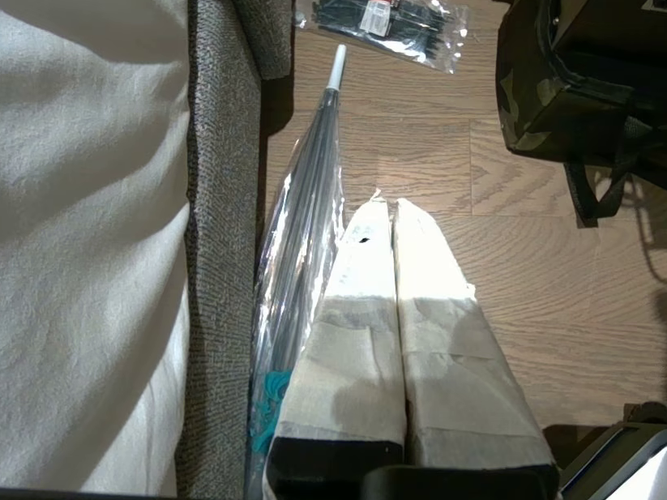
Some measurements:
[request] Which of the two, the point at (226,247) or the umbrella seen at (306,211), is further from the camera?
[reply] That would be the umbrella seen at (306,211).
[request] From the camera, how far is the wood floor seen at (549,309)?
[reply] Around 653 mm.
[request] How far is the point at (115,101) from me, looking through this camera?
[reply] Maybe 240 mm.
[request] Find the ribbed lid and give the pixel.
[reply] No ribbed lid in view, so I can't say.
